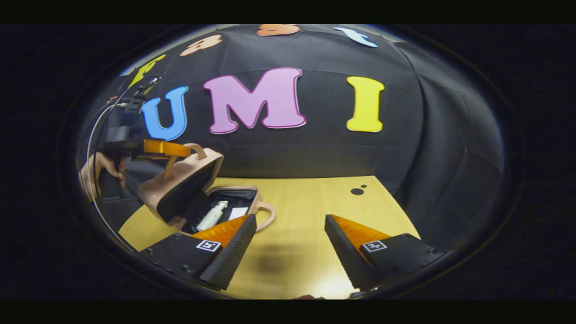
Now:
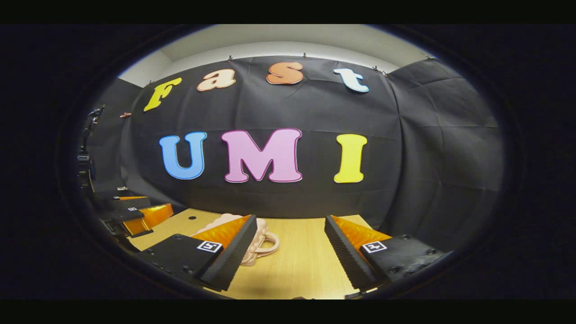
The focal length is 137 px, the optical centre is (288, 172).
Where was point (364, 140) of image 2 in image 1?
[381, 86]
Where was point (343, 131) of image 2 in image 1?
[354, 73]
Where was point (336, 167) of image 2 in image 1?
[349, 111]
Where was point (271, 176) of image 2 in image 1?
[265, 121]
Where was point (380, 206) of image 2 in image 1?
[398, 168]
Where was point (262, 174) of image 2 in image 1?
[254, 119]
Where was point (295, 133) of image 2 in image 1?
[293, 72]
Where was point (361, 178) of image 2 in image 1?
[379, 128]
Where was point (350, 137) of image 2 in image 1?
[364, 80]
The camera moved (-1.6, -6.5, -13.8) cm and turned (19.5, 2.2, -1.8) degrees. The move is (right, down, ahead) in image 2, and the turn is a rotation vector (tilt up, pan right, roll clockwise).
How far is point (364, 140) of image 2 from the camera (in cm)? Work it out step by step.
In image 1: (381, 86)
Lens distortion: too large to triangulate
Depth by eye ~ 60.1 cm
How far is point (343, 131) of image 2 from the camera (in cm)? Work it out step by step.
In image 1: (354, 73)
Lens distortion: too large to triangulate
Depth by eye ~ 59.0 cm
